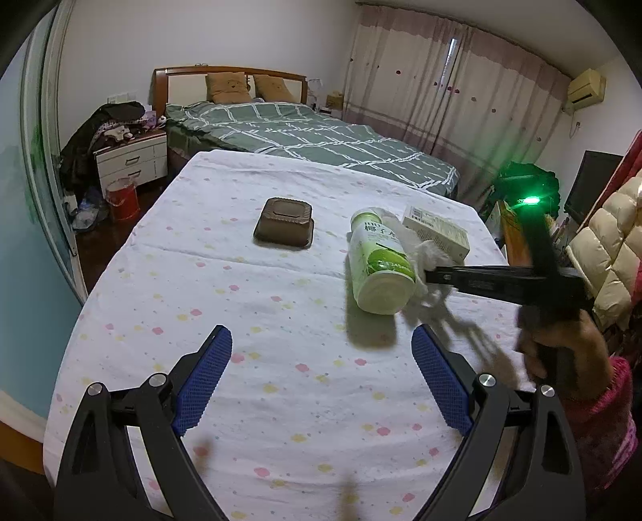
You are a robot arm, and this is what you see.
**Question:** What's the distance between the surface at (221, 306) and the surface at (449, 261)?
**Answer:** roughly 23.8 cm

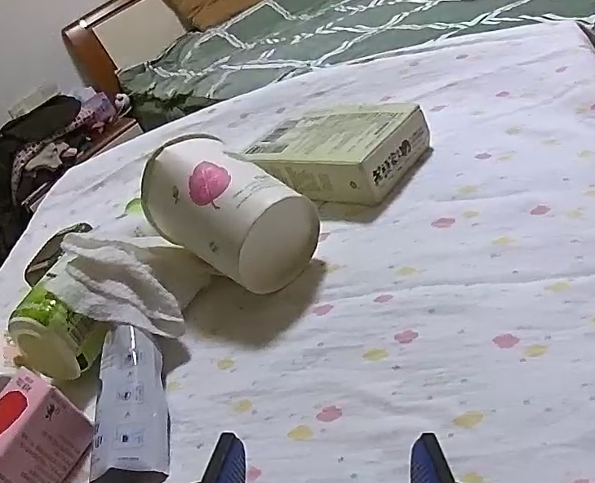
**Question:** What's the distance between the surface at (87, 336) and the surface at (326, 33)?
**Answer:** roughly 151.4 cm

